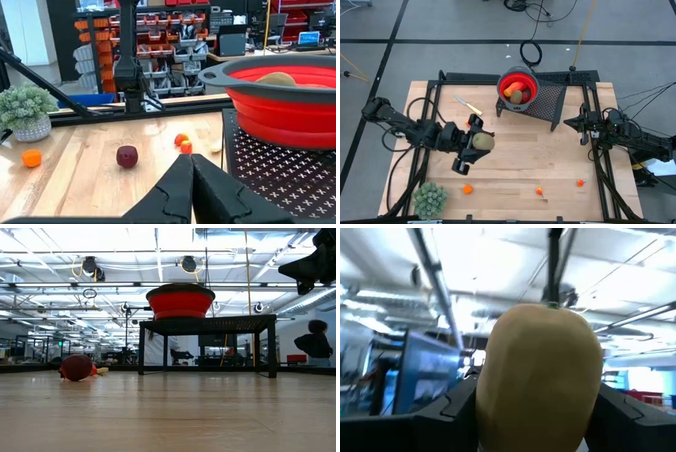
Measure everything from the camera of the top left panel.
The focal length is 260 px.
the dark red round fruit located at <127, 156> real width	4.4 cm
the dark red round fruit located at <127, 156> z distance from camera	52.0 cm
